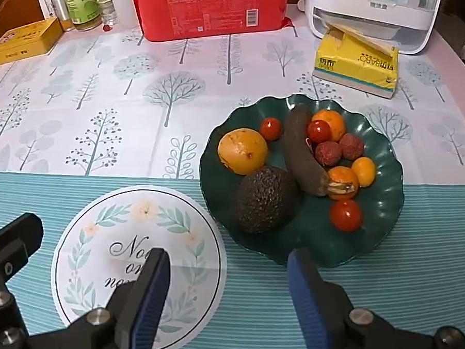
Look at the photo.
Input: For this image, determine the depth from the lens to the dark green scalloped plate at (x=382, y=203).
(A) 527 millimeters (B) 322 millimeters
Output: B
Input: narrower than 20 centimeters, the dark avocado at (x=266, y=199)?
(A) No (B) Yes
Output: B
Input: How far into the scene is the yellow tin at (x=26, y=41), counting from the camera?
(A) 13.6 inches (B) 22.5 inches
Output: B
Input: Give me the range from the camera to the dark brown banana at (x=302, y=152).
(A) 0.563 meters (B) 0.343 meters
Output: B
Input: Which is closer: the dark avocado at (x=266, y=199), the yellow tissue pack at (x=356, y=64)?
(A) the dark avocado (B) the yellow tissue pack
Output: A
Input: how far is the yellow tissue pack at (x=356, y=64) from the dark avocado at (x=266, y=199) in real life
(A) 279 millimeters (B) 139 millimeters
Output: A
